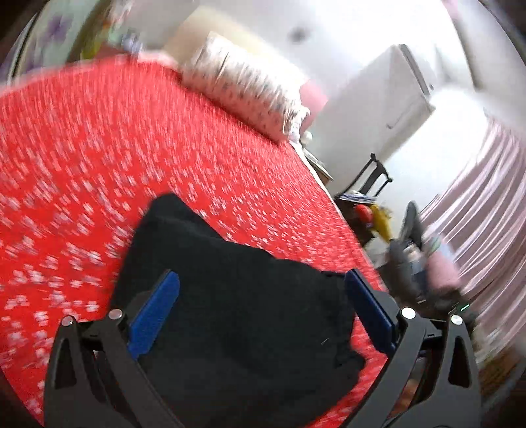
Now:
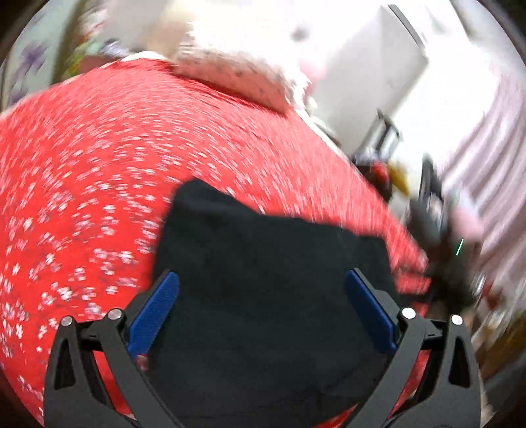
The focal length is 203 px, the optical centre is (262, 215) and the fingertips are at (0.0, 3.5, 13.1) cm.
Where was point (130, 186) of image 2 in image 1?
[111, 191]
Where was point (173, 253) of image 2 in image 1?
[141, 263]
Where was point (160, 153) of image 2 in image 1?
[146, 164]
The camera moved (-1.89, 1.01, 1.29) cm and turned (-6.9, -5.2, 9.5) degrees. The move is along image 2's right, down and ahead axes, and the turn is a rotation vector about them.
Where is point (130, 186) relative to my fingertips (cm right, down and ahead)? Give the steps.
Match in image 1: (111, 191)
Lens distortion: too large to triangulate
Estimated depth ≈ 20.9 cm
Right of the camera ≈ -16.1 cm
Down from the camera ≈ -3.5 cm
Offset = (right, down, depth) - fingertips = (-16.1, -3.5, 20.9) - (0.0, 3.5, 13.1) = (-16.1, -7.0, 7.8) cm
Would closing now pinch that exact spot? no
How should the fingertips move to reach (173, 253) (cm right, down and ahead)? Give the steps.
Match in image 1: (141, 263)
Lens distortion: too large to triangulate
Estimated depth ≈ 16.1 cm
Right of the camera ≈ -7.7 cm
Down from the camera ≈ 3.2 cm
Offset = (right, down, depth) - fingertips = (-7.7, 3.2, 16.1) - (0.0, 3.5, 13.1) = (-7.7, -0.3, 3.0) cm
Would closing now pinch that exact spot? no
